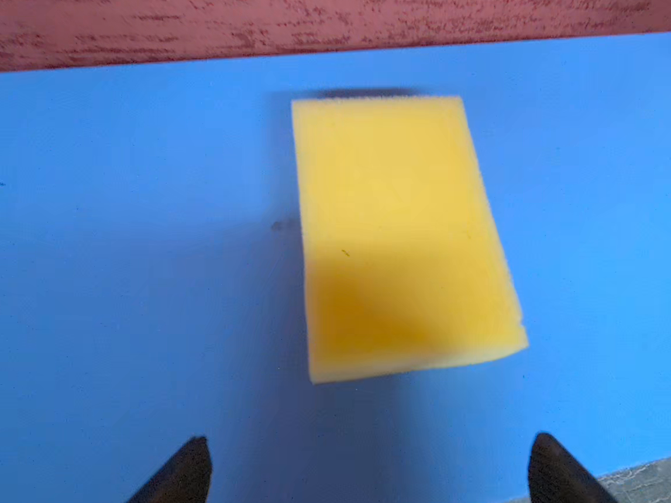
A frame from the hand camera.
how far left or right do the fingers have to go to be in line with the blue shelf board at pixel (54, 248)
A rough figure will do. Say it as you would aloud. Left: twelve centimetres.
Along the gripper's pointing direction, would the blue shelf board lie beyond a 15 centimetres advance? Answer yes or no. No.
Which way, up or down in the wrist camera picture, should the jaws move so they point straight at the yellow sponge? Up.
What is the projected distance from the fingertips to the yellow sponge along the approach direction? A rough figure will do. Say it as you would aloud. Six centimetres.
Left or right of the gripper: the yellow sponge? Right.
